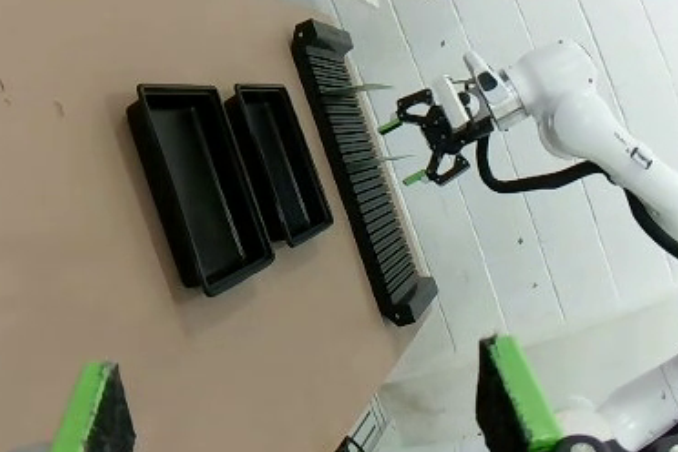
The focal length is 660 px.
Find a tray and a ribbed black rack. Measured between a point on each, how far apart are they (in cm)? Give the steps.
Tray: at (195, 174), depth ≈ 62.8 cm
Ribbed black rack: at (319, 46), depth ≈ 102.0 cm
Gap across the image ≈ 22.4 cm
Depth gap = 102.0 - 62.8 = 39.2 cm
Total distance = √(gap across the image² + depth gap²) = √(22.4² + 39.2²) = 45.1 cm
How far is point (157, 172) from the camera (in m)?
0.552
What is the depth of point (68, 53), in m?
0.512
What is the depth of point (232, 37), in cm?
80.8
